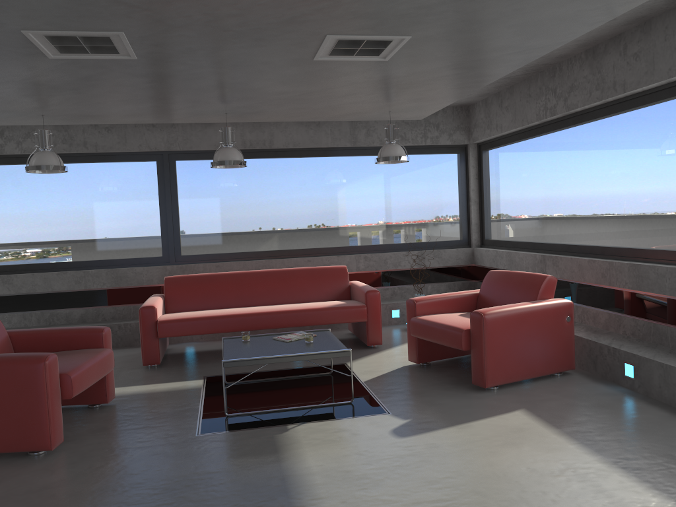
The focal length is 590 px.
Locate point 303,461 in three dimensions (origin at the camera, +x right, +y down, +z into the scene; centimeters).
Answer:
(-21, 128, 359)

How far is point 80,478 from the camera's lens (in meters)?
3.49

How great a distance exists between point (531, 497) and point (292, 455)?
1449 mm

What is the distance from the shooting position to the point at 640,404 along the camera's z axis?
435 cm

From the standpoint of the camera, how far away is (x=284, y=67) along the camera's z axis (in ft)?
14.6

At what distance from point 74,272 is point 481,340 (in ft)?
17.3

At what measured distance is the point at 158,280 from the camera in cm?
765

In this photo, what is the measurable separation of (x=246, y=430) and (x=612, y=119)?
14.4ft

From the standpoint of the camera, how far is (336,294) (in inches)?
284

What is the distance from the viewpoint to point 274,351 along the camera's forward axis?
476 centimetres

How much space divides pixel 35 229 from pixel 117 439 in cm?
437

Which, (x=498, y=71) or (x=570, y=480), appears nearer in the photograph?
(x=570, y=480)

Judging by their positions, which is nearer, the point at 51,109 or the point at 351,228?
the point at 51,109

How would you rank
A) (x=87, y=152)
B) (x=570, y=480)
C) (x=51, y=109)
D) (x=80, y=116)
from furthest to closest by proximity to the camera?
(x=87, y=152) → (x=80, y=116) → (x=51, y=109) → (x=570, y=480)

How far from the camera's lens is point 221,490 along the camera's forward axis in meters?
3.26

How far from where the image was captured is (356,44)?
403 cm

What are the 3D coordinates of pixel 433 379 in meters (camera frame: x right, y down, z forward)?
(0.86, 1.13, 5.26)

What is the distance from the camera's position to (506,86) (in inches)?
282

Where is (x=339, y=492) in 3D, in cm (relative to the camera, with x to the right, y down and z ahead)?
(1, 129, 316)

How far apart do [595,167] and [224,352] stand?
407 centimetres

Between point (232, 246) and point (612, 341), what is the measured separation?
4853mm

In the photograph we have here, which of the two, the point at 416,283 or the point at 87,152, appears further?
the point at 416,283

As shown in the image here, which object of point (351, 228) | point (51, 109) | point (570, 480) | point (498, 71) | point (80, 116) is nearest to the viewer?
point (570, 480)
